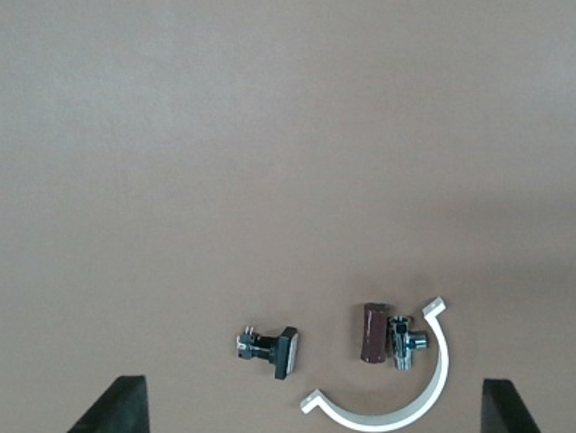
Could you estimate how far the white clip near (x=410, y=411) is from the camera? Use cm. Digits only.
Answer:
64.4
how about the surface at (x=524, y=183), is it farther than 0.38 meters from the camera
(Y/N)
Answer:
Y
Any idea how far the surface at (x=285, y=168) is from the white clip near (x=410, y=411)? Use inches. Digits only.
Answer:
12.2
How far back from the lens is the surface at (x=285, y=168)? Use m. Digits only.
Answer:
0.625
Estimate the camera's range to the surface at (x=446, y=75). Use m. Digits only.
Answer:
0.597
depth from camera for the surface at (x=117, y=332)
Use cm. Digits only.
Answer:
66.6
